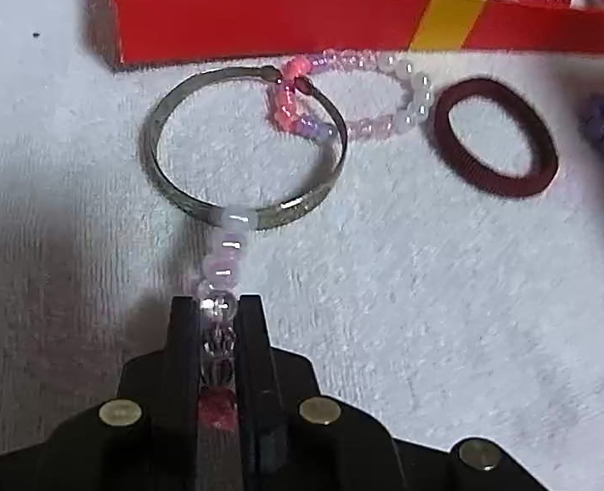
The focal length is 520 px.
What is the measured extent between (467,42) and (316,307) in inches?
5.26

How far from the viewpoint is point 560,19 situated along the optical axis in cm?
19.9

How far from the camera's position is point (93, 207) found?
5.74 inches

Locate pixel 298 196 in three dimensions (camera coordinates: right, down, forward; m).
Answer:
(-0.001, -0.014, 0.149)

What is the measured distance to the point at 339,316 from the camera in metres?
0.144

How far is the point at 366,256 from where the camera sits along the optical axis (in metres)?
0.154

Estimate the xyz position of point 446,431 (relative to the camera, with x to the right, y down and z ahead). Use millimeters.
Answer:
(41, 51, 133)

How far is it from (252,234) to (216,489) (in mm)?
72

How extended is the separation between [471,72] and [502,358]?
11.8cm

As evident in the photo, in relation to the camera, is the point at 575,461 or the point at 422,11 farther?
the point at 422,11

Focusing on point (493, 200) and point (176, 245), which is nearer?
point (176, 245)

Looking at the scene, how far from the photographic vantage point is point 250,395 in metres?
0.085

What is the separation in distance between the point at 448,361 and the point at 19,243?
0.128 meters

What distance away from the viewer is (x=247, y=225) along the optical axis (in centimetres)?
15.0

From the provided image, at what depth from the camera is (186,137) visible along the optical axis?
0.539 feet

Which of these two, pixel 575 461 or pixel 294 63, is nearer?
pixel 575 461

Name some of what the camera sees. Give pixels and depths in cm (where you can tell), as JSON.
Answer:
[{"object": "red box", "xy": [343, 19], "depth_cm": 17.7}, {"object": "pale pink bead bracelet", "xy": [226, 253]}]

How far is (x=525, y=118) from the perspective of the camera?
0.618 ft
